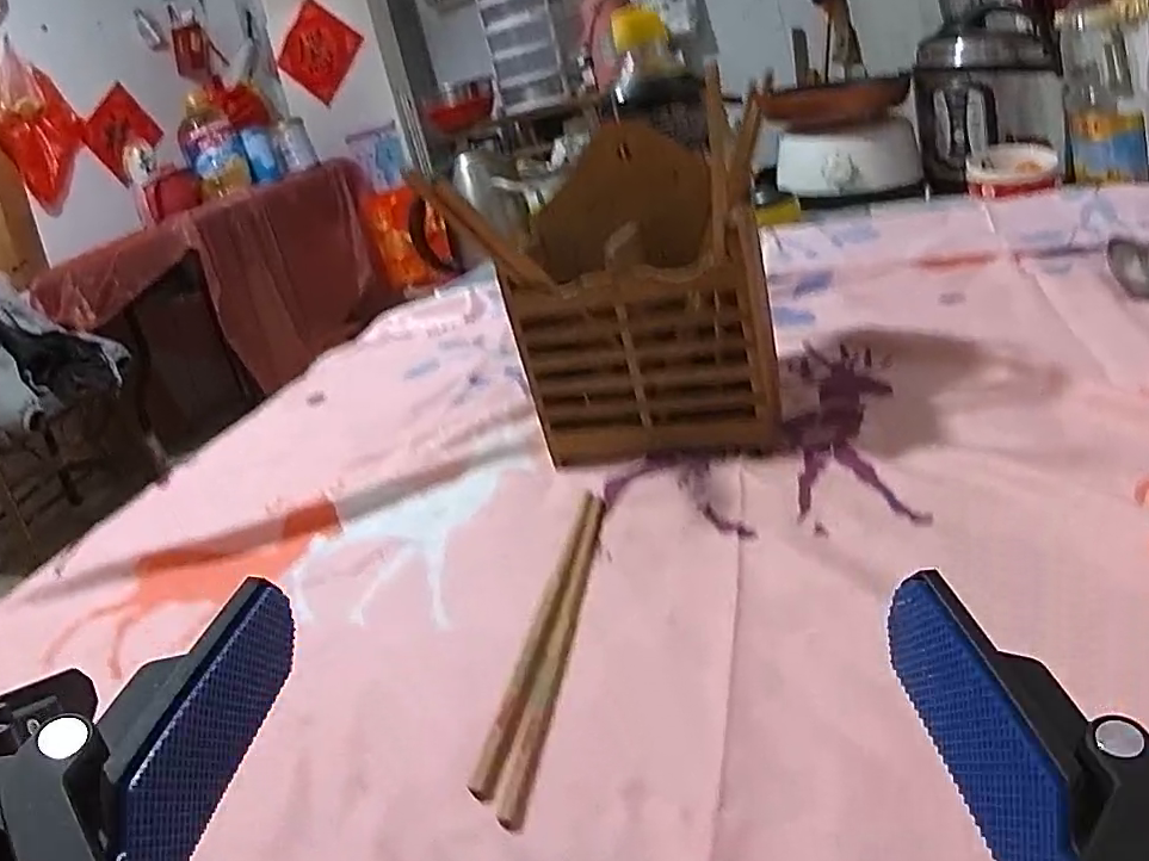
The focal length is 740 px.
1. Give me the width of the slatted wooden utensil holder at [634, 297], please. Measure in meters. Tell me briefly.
The real width of the slatted wooden utensil holder at [634, 297] is roughly 0.152 m.
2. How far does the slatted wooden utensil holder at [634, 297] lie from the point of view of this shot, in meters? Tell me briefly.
The slatted wooden utensil holder at [634, 297] appears at a camera distance of 0.406 m.
